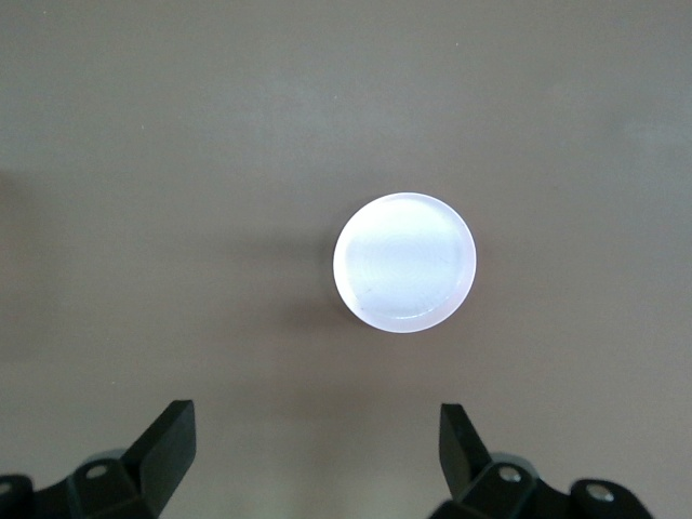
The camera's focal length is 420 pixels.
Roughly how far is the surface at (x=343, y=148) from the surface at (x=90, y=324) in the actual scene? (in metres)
0.415
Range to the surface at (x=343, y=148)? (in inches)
20.8
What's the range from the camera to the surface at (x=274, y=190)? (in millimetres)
537
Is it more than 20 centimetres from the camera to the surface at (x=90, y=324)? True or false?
true
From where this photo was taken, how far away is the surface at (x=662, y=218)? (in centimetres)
55.9
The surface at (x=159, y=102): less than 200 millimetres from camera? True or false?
false
